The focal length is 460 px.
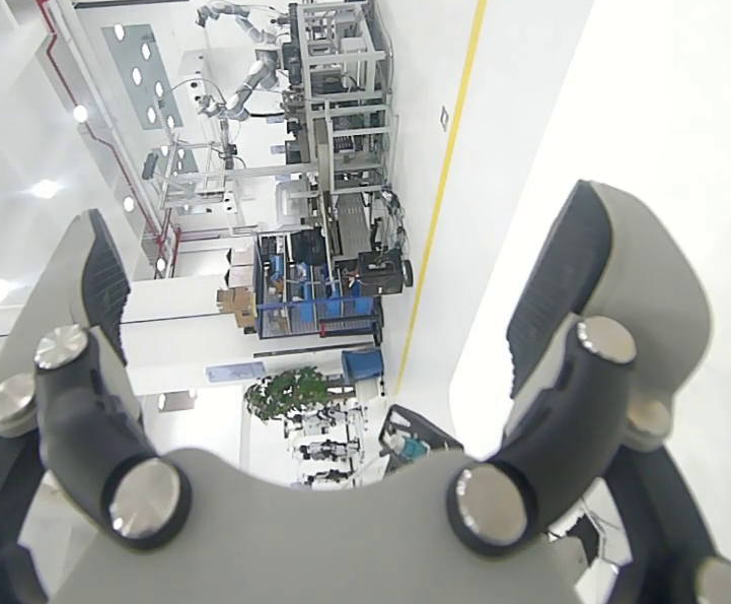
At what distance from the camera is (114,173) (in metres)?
6.093

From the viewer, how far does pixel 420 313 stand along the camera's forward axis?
412.9 centimetres

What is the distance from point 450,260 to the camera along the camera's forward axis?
10.034 ft

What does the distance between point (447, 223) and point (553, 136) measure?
8.715 feet

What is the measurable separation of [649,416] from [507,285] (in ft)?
1.705

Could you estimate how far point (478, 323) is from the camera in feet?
2.375

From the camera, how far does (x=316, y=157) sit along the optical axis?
4.264m

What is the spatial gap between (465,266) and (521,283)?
7.522 feet

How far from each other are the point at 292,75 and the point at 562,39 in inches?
119.29

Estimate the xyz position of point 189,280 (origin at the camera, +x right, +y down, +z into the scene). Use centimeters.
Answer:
(-251.8, -34.7, 634.5)

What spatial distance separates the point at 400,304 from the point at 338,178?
56.95 inches

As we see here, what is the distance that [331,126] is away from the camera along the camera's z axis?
4.073 meters

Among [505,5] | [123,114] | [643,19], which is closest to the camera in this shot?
[643,19]

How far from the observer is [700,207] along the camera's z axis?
27.5 centimetres

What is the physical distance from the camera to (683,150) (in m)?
0.273

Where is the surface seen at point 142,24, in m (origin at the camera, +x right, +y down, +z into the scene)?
(-2.972, -3.635, 5.014)

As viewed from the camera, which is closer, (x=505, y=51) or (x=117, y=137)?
(x=505, y=51)

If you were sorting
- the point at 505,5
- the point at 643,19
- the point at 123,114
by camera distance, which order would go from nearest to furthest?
the point at 643,19 → the point at 505,5 → the point at 123,114

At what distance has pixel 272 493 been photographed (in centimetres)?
6.5

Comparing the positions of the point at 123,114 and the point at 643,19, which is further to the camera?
the point at 123,114

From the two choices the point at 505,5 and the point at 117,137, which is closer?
the point at 505,5

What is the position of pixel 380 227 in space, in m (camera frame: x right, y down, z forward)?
(0.145, -0.818, 4.722)

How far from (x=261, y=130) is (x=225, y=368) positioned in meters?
3.230
